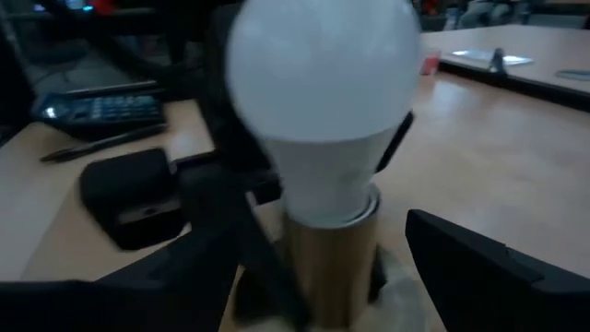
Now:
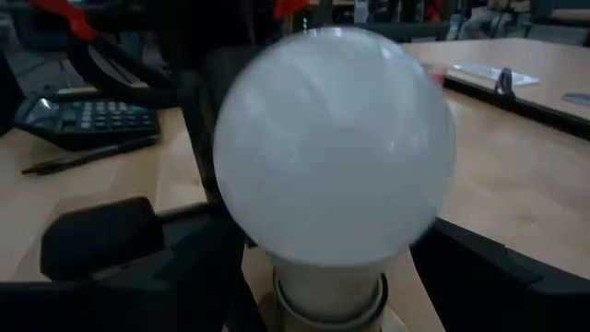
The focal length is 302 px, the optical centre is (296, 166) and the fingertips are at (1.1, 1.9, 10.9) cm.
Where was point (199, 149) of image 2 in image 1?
[208, 105]
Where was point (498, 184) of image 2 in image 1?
[493, 150]
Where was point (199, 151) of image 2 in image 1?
[209, 107]
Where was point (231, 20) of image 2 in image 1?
out of view
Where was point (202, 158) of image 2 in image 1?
[212, 112]
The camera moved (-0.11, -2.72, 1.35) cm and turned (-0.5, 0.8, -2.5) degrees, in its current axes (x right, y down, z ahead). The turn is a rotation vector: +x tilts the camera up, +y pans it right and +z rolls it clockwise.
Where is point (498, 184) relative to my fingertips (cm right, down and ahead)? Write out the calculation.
In image 1: (493, 150)
Lens distortion: small
With the camera's turn undone = (493, 150) rotated by (0.5, -0.8, 2.5) degrees = (488, 156)
Parallax in y = 156 - 184 = -28 px
Pixels from centre = 156 - 166 = -10 px
Depth = (focal length × move down - pixels from centre × move ahead) / parallax = (302 × (-2.72) - (-10) × 1.35) / (-28) = (-821.44 - (-13.5)) / (-28) = -807.94 / (-28) = 28.9 cm
Right of the camera ≈ 19.6 cm
Down from the camera ≈ 1.8 cm
Offset = (right, down, depth) - fingertips = (19.6, 1.8, 28.9) - (1.1, 1.9, 10.9) = (18.5, -0.1, 18.0) cm
Between the fingers? no
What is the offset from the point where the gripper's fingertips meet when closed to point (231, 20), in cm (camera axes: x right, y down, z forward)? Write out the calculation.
In image 1: out of view, so can't triangulate
Depth by eye ≈ 15.4 cm
Right of the camera = (x - centre x) × depth / focal length = (231 - 296) × 15.4 / 302 = -3.3 cm
Down from the camera = (y - centre y) × depth / focal length = (20 - 166) × 15.4 / 302 = -7.4 cm
Offset = (right, down, depth) - fingertips = (-3.3, -7.4, 15.4) - (1.1, 1.9, 10.9) = (-4.4, -9.3, 4.5) cm
Between the fingers? no
